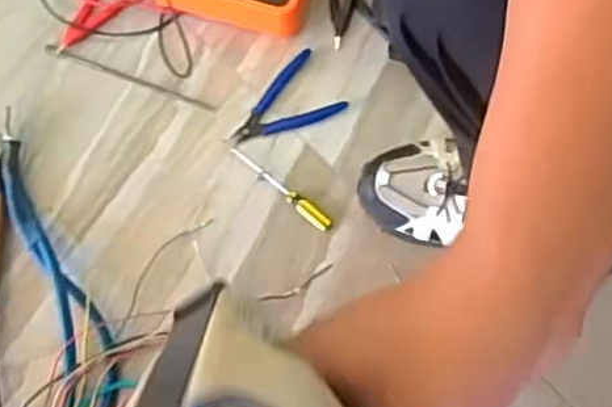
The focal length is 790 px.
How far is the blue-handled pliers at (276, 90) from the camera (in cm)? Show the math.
Edges: (231, 139), (348, 102)
Real span parallel to the image plane ~ 13.0 cm
Apparent span = sqrt((348 - 231)**2 + (139 - 102)**2) = 123 px
Depth = focal length * real span / apparent span = 790 * 13.0 / 123 = 83.5 cm
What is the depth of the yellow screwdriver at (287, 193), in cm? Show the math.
Edges: (236, 146), (331, 230)
Real span parallel to the image plane ~ 13.0 cm
Apparent span = sqrt((331 - 236)**2 + (230 - 146)**2) = 127 px
Depth = focal length * real span / apparent span = 790 * 13.0 / 127 = 80.9 cm
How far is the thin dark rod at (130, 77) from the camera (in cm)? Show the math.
Edges: (45, 47), (216, 109)
Real span parallel to the image plane ~ 19.5 cm
Apparent span = sqrt((216 - 45)**2 + (109 - 47)**2) = 182 px
Depth = focal length * real span / apparent span = 790 * 19.5 / 182 = 84.6 cm
